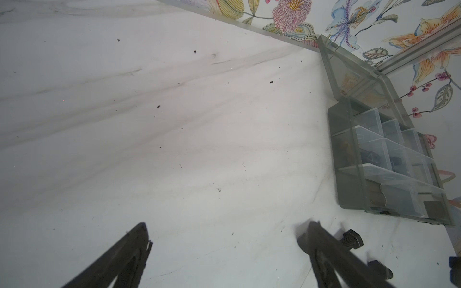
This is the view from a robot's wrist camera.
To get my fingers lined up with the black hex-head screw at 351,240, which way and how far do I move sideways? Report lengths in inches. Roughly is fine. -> About 7 inches right, I think.
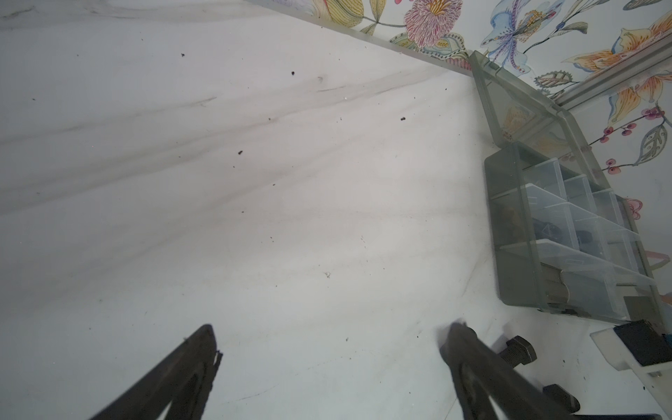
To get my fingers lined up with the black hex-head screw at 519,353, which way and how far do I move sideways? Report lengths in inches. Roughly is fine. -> About 8 inches right, I think.
